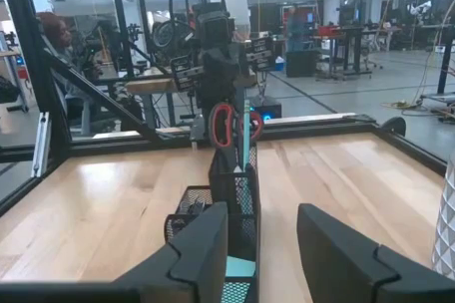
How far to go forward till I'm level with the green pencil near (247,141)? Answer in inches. 11.6 inches.
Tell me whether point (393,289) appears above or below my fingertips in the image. Below.
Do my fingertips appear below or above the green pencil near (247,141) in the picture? Below.
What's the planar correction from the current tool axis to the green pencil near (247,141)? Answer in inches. Right: 0.2 inches; down: 2.0 inches.
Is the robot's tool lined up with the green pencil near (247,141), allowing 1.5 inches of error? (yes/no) No.
